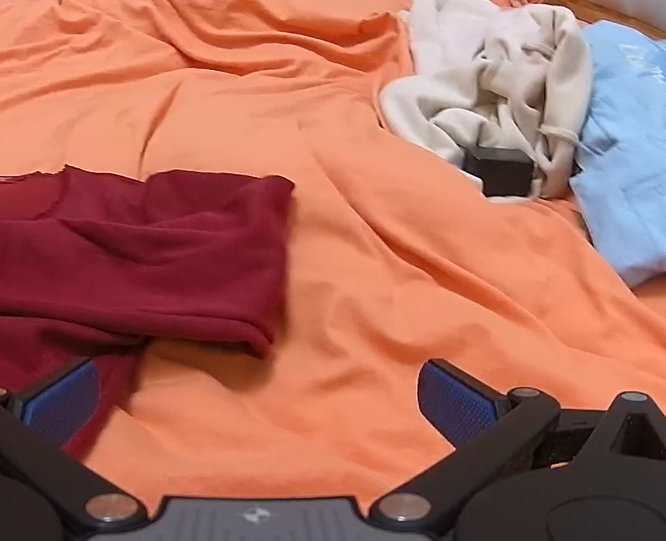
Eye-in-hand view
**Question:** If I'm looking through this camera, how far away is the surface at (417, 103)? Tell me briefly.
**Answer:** Depth: 52.5 cm.

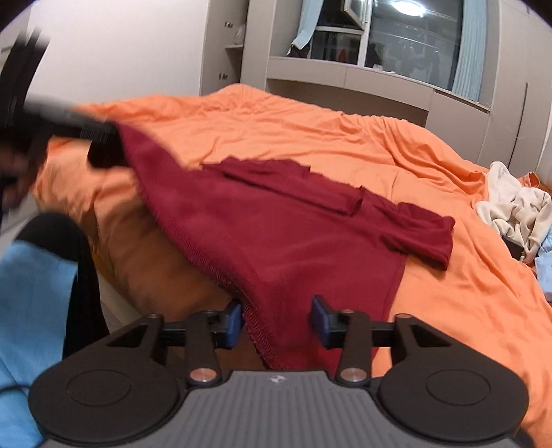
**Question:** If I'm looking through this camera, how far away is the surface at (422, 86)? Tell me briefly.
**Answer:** Depth: 140.0 cm.

